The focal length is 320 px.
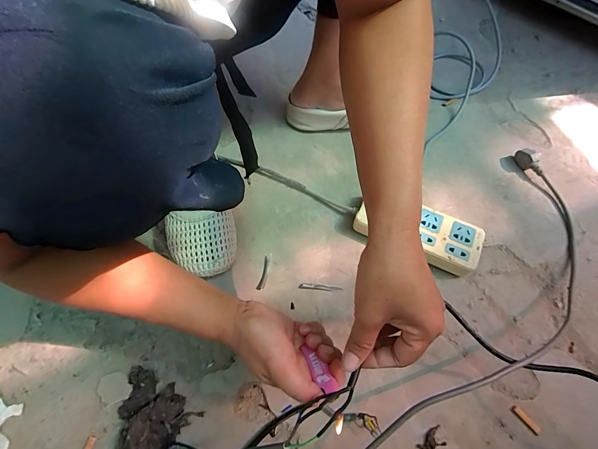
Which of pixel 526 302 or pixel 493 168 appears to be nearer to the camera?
pixel 526 302

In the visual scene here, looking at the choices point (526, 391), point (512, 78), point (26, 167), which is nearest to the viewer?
point (26, 167)

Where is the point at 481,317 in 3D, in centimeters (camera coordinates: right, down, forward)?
(26.4, 13.5, 46.0)

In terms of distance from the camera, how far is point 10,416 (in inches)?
16.30

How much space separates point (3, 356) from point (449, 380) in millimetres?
627

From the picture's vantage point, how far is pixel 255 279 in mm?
482

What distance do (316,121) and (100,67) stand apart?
0.508 meters

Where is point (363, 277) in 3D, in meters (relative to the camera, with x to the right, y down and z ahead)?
(0.053, 0.044, 0.260)

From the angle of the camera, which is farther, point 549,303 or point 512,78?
point 512,78

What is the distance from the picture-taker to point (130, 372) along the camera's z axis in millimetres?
441

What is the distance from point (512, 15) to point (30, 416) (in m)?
1.192

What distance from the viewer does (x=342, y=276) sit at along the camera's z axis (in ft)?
1.589

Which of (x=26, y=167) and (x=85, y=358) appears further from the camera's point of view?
(x=85, y=358)

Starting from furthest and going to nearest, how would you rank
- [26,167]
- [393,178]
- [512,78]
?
[512,78] > [393,178] > [26,167]

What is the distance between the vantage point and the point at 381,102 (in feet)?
0.846

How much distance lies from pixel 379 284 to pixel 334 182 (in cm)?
33.7

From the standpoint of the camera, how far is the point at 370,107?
26.4 cm

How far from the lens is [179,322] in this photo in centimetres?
29.6

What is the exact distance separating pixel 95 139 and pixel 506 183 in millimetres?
623

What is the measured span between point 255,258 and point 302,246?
0.076 m

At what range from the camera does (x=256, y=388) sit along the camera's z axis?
16.56 inches

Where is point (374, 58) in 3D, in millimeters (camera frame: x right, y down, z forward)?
(62, -135, 259)

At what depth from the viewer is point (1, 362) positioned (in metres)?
0.456
